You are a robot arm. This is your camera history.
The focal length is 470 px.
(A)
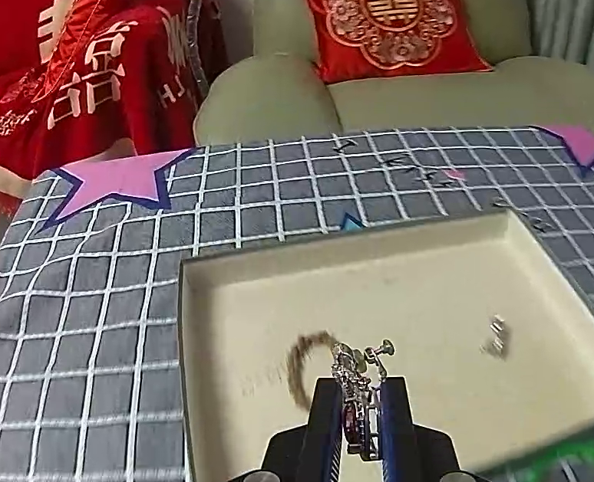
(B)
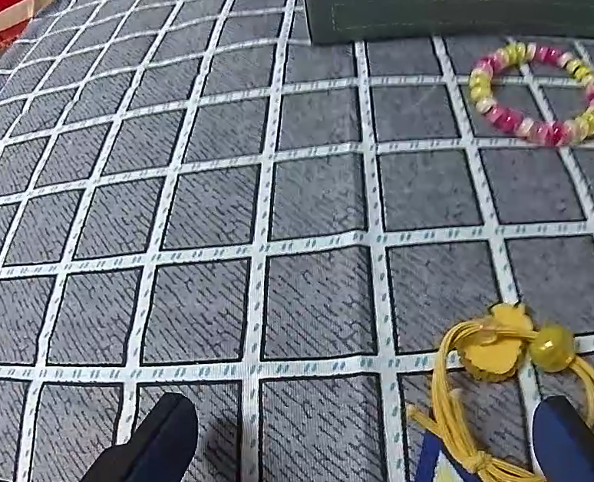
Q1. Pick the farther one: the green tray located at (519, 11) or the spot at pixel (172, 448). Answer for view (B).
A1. The green tray located at (519, 11).

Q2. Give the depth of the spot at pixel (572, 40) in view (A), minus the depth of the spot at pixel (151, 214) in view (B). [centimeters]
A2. 89.4 centimeters.

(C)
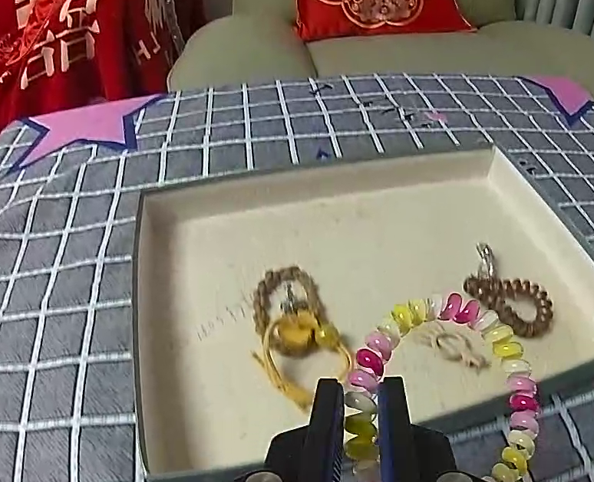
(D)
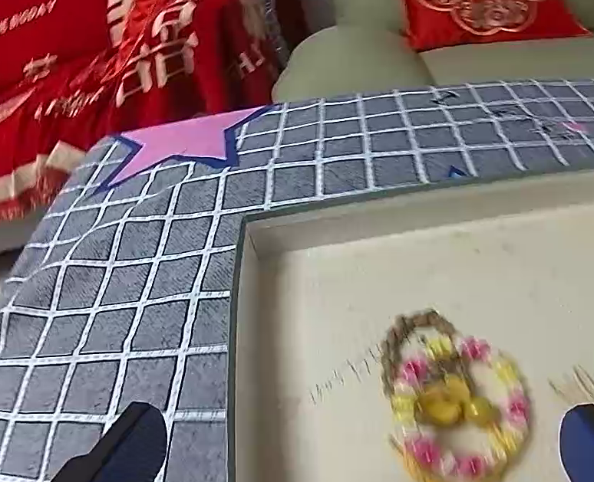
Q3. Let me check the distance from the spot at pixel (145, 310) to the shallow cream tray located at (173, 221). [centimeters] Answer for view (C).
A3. 9.4 centimeters.

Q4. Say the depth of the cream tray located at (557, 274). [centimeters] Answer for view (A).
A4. 33.2 centimeters.

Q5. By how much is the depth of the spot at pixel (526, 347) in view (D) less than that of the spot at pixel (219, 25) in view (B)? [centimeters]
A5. 3.9 centimeters.

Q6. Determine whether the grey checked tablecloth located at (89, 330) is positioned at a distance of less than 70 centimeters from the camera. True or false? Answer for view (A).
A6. True.

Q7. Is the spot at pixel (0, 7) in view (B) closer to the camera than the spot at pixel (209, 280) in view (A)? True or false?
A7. False.

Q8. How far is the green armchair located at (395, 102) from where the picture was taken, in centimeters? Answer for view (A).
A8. 88.3 centimeters.

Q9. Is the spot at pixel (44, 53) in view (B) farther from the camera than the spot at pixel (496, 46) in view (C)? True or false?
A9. False.

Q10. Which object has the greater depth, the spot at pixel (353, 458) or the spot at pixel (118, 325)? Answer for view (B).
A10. The spot at pixel (118, 325).

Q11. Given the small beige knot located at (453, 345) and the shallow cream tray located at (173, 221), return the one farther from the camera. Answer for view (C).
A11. The shallow cream tray.

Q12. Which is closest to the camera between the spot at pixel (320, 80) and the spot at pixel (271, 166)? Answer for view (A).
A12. The spot at pixel (271, 166).

